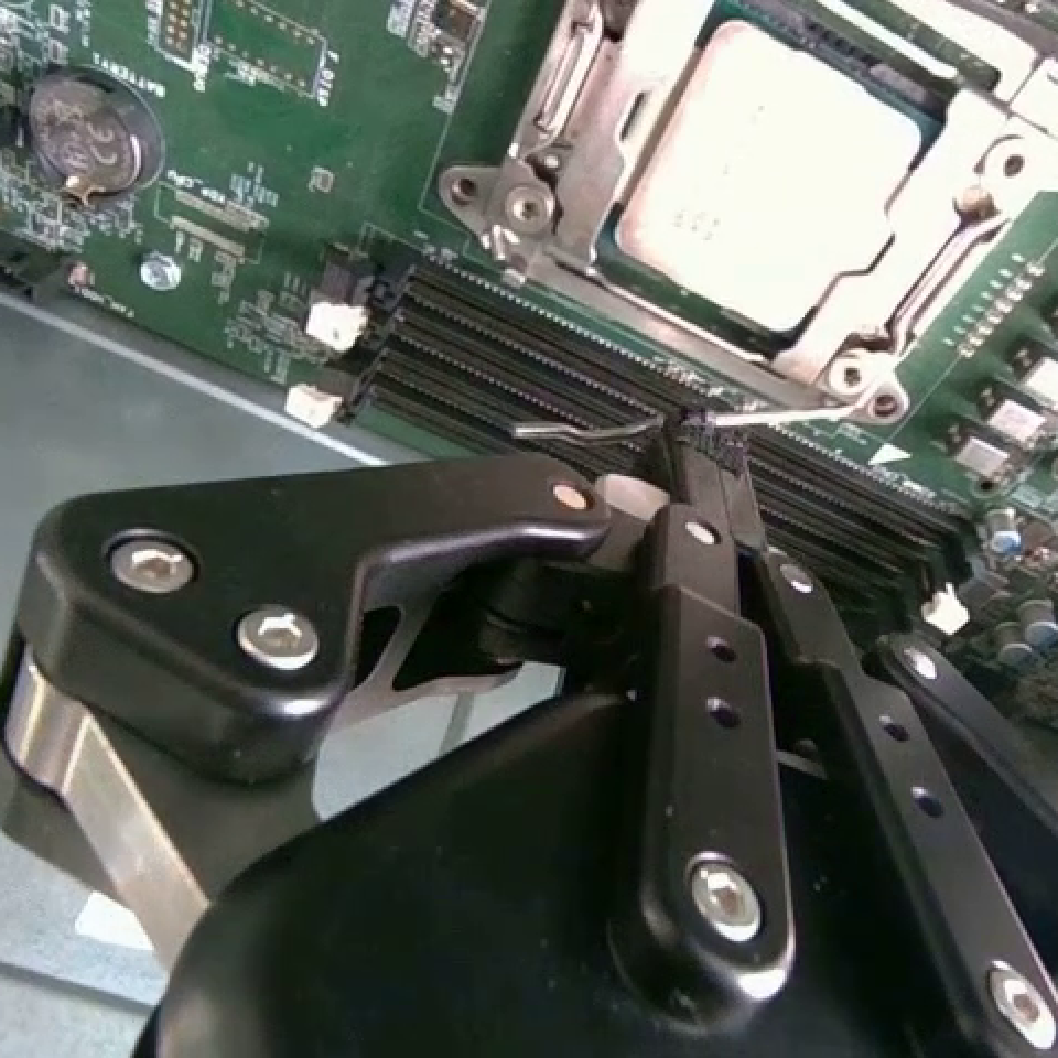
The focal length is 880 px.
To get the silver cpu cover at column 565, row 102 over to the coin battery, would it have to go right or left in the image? left
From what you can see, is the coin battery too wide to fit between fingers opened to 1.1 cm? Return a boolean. true
